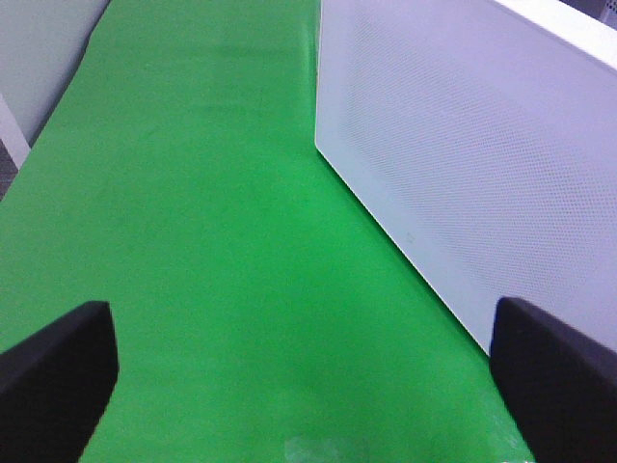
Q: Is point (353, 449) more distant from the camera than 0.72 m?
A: No.
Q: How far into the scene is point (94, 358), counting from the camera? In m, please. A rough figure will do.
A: 0.11 m or so.
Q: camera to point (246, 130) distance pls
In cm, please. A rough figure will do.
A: Approximately 56 cm.
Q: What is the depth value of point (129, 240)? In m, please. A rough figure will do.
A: Estimated at 0.45 m.
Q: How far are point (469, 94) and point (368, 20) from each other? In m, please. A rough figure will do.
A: That's roughly 0.11 m.
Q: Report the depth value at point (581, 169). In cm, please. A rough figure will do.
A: 24 cm from the camera.
